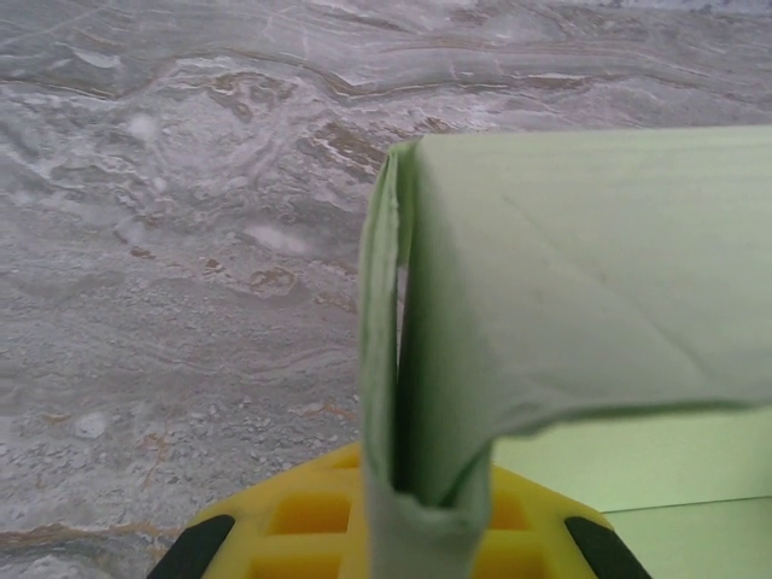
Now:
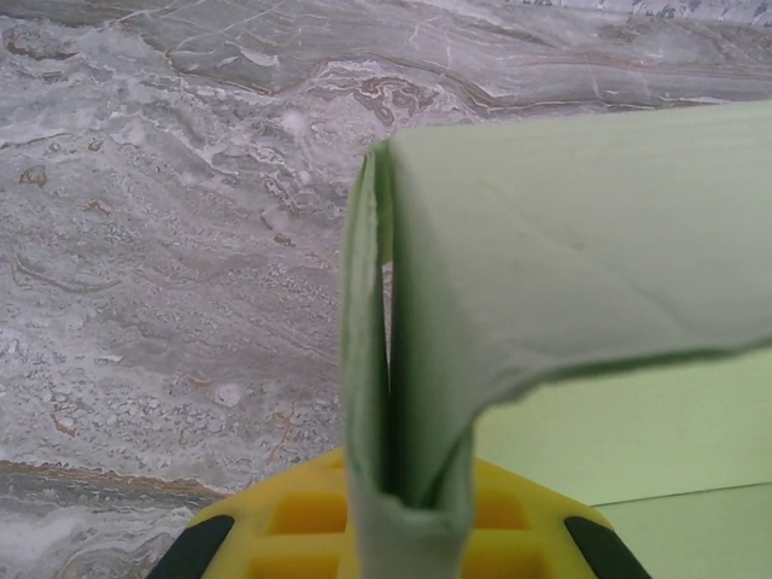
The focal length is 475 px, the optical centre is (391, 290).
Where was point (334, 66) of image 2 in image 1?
[184, 64]
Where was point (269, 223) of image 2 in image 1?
[123, 237]
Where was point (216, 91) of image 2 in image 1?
[48, 98]
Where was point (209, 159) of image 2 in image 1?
[46, 175]
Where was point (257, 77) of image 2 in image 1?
[96, 81]
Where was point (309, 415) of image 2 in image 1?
[184, 431]
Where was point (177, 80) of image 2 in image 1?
[1, 88]
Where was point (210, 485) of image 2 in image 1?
[78, 526]
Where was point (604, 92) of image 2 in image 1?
[460, 73]
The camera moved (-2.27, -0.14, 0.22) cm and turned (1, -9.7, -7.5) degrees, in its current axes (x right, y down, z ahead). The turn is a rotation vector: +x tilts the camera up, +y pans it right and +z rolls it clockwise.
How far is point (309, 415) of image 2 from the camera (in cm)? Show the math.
Match in image 1: (184, 431)
Lens distortion: small
With the camera's turn undone = (184, 431) rotated by (-1, 9.7, 7.5) degrees = (257, 410)
Shift in x = 257 - 309 = -52 px
Pixels from centre = 257 - 391 = -134 px
Depth = (focal length · move right - pixels from centre · move ahead) / shift = (475 · (-2.27) - (-134) · 0.22) / (-52) = (-1078.25 - (-29.48)) / (-52) = -1048.77 / (-52) = 20.2 cm
